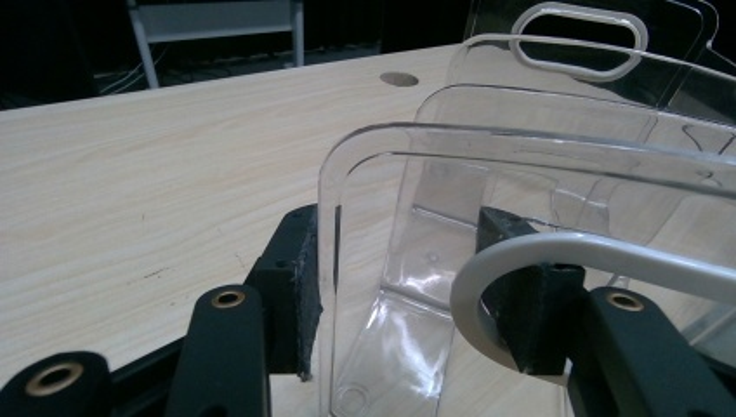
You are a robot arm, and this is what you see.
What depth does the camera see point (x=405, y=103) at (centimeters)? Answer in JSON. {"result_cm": 42.1}
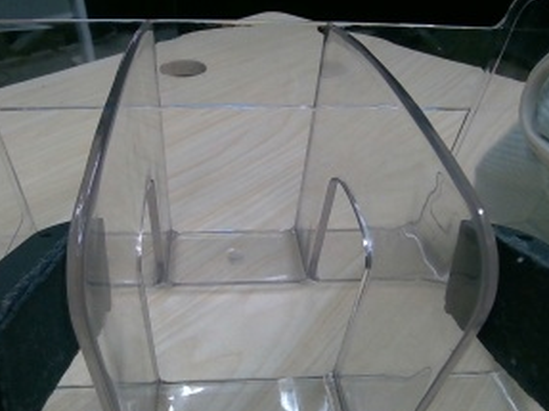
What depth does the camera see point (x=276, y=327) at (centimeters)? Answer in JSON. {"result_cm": 20.4}
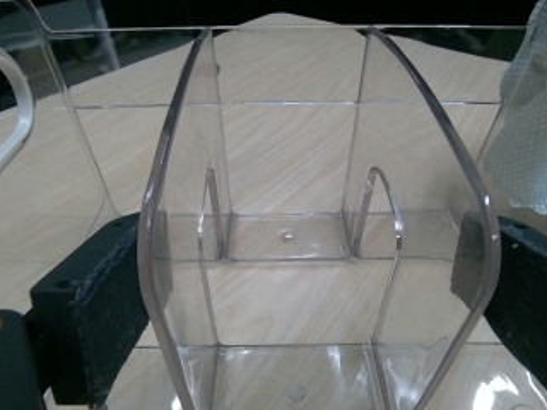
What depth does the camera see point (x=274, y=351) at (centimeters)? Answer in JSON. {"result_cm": 18.6}
